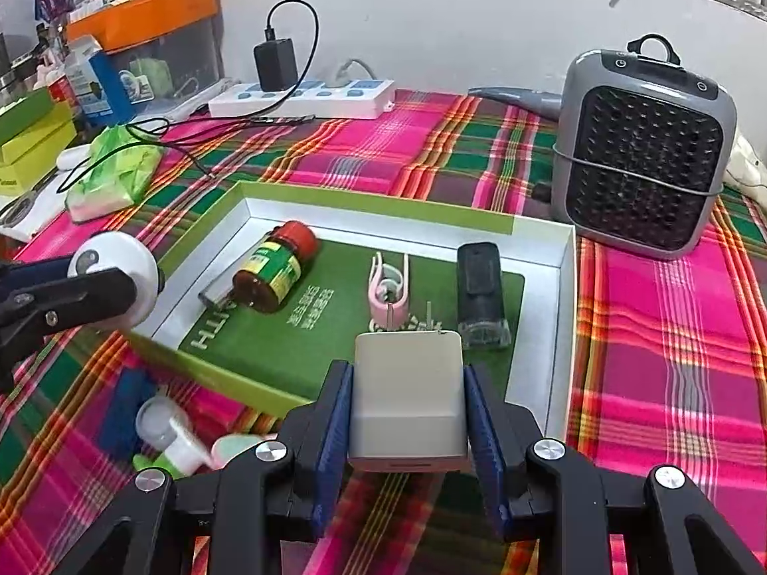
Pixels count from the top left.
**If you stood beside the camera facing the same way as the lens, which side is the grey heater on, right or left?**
Right.

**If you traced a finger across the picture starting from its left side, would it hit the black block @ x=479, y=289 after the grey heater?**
No.

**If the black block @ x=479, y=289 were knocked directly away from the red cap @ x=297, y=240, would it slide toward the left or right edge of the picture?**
Right.

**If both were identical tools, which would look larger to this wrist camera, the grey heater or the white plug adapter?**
The white plug adapter.

